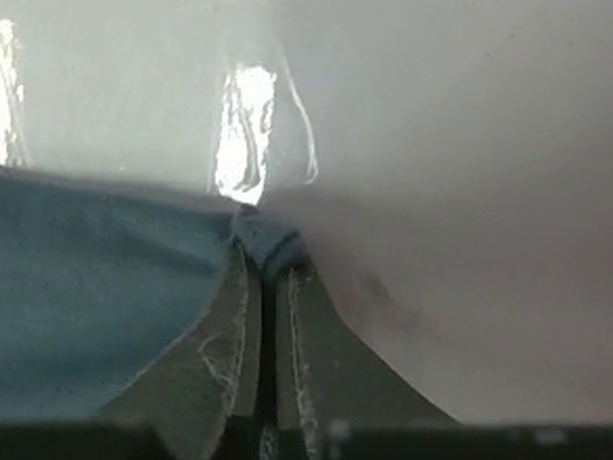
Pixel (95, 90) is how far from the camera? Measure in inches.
That's 6.3 in.

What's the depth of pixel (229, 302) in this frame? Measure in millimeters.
Somewhere near 117 mm.

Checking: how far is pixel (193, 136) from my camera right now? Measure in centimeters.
15.4 cm from the camera.

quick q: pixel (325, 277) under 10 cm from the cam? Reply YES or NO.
NO

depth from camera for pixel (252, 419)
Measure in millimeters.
I'd say 81 mm.

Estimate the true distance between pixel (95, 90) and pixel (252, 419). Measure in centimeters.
My estimate is 9.8 cm.

